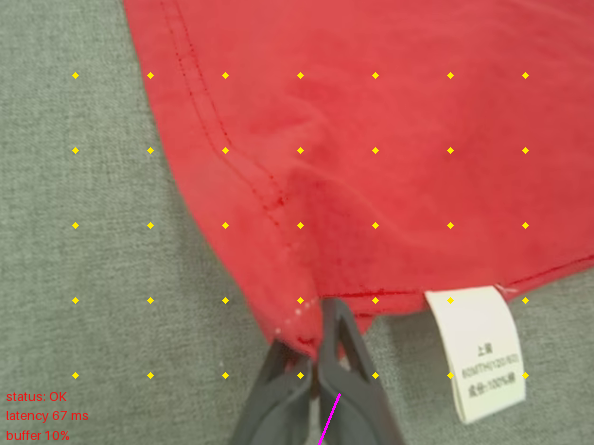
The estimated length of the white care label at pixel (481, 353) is 1.2 in.
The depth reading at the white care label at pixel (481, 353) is 4.2 in.
